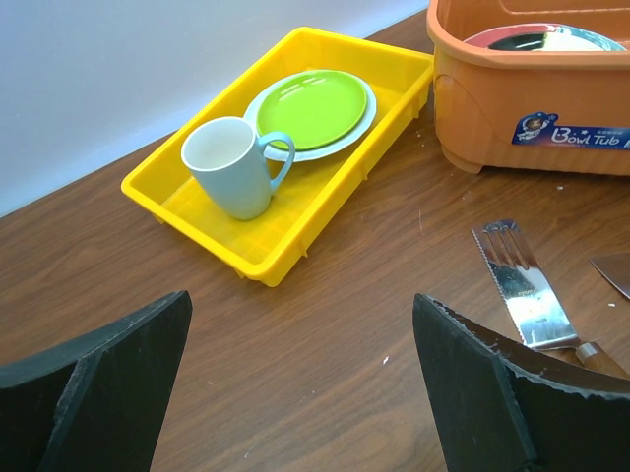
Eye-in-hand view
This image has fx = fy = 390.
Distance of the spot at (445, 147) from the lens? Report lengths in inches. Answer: 17.9 in
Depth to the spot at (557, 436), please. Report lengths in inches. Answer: 2.3 in
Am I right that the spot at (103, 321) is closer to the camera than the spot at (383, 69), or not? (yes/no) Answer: yes
